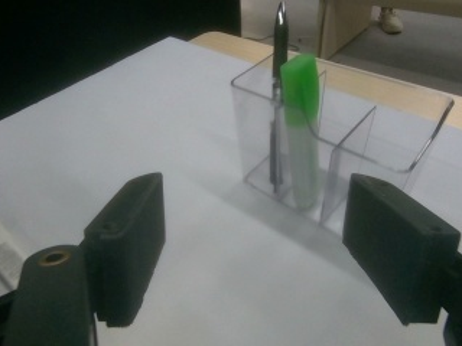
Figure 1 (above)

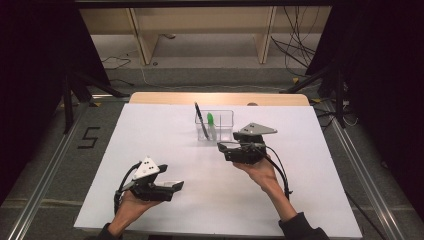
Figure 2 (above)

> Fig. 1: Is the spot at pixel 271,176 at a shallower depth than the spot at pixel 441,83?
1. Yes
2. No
1. Yes
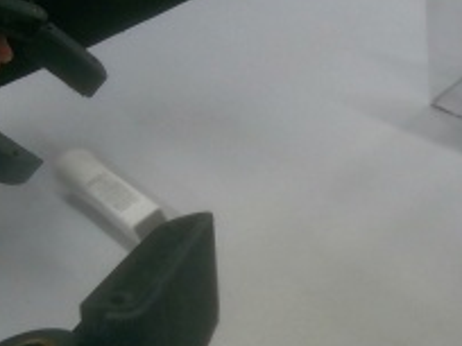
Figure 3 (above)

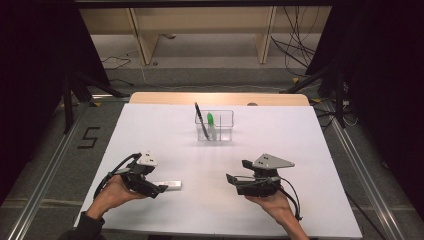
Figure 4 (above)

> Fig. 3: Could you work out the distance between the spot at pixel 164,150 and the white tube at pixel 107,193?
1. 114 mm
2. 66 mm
2. 66 mm
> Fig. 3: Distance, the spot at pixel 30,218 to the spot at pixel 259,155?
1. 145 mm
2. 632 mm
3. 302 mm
1. 145 mm
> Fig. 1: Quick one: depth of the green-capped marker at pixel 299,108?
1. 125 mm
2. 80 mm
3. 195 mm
3. 195 mm
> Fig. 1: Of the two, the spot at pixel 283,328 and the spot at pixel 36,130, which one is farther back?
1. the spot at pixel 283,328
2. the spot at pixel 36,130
2. the spot at pixel 36,130
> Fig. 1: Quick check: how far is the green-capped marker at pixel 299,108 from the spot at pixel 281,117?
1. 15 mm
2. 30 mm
1. 15 mm
